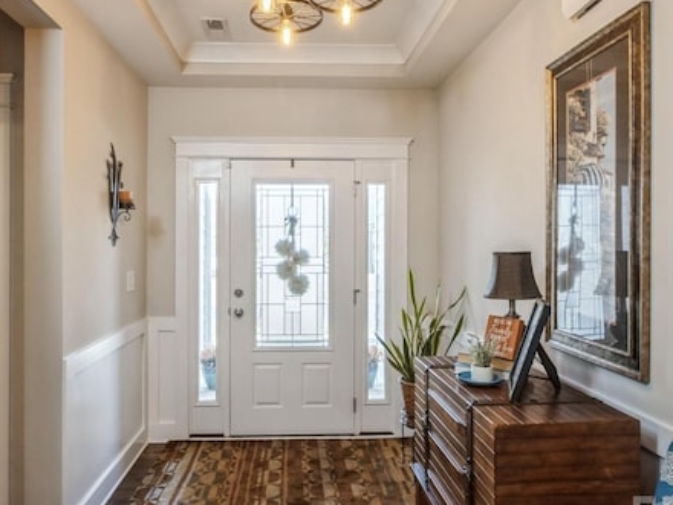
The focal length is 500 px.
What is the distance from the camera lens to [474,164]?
3.07m

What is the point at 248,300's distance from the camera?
11.9 ft

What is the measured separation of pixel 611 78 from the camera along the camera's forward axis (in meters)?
1.77

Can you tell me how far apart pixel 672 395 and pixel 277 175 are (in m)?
2.75

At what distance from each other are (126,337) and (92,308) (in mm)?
576

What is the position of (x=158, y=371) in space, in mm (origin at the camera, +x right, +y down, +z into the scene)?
(-1315, 872, 3546)

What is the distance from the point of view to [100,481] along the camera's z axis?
260 cm

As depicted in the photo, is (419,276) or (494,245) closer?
(494,245)

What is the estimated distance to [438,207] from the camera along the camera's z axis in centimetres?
378

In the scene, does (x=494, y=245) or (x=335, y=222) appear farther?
(x=335, y=222)

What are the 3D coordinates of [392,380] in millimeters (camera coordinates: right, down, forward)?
(410, 963, 3756)

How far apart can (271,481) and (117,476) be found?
3.02 ft

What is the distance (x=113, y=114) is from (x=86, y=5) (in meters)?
0.65

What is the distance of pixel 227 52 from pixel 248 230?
1227mm

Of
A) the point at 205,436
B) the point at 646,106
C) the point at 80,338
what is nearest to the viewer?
the point at 646,106

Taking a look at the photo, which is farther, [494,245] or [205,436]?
[205,436]

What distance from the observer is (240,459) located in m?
3.26

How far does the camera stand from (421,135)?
379cm

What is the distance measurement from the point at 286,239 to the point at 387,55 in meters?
1.46

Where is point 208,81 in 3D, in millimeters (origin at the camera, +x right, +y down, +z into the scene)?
(-914, -1211, 3488)

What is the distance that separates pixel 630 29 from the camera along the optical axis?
166 centimetres

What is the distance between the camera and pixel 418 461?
217 cm

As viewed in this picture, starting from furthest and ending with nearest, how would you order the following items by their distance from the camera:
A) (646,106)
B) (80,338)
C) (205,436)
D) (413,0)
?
1. (205,436)
2. (413,0)
3. (80,338)
4. (646,106)
